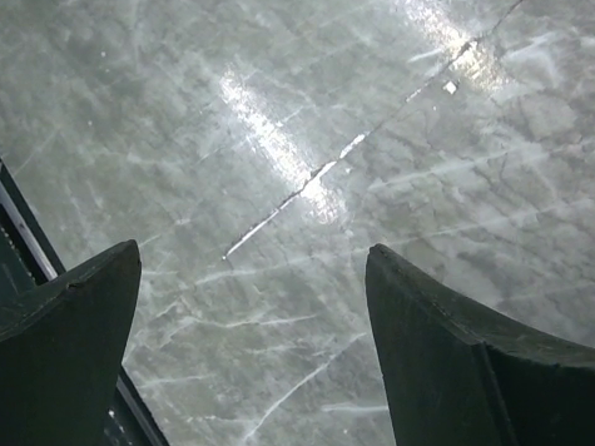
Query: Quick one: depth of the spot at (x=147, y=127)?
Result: The depth is 29.0 centimeters.
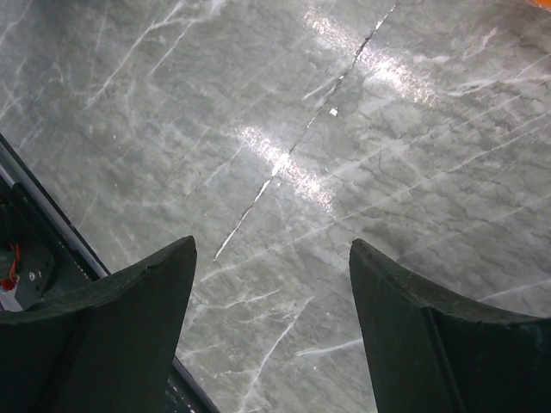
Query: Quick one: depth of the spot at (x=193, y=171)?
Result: The depth is 27.2 centimeters.
